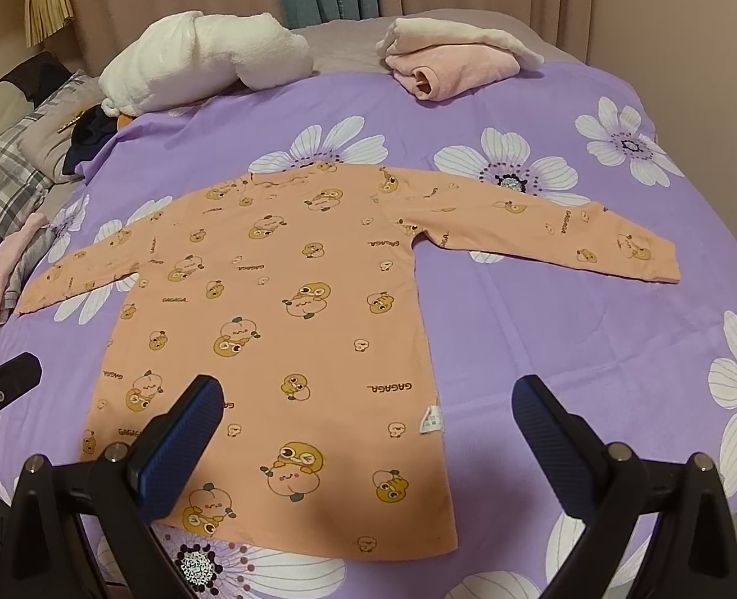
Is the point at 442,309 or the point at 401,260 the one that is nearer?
the point at 442,309

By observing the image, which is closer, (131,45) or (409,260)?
(409,260)

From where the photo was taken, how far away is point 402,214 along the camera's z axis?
0.379m

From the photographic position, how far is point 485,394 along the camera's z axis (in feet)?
0.844

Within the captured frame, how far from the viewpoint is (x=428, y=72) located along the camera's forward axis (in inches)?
18.08

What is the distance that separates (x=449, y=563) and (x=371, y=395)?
147 mm

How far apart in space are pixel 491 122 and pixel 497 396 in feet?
1.421

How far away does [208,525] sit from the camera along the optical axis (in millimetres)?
203

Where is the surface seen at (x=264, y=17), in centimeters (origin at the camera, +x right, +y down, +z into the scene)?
(-18.8, -49.6, 44.1)

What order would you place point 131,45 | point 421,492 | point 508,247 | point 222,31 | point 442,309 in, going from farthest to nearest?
point 131,45, point 222,31, point 508,247, point 442,309, point 421,492

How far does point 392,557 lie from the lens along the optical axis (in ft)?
0.613

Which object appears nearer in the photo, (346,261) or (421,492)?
(421,492)

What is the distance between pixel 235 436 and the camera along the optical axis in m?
0.251

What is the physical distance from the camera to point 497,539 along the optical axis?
18.7 centimetres

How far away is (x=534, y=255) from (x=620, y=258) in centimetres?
11.2

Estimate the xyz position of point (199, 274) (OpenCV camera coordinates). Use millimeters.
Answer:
(-195, -27, 365)

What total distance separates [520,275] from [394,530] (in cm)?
25.7

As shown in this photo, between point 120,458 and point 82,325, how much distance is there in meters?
0.431

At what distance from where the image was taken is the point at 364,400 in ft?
0.869

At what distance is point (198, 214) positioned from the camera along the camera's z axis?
439 mm

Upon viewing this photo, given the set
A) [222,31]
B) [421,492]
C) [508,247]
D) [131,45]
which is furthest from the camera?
[131,45]

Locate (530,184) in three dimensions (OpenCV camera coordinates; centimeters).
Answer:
(21.7, -15.1, 40.6)

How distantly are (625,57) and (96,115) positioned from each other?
5.552ft
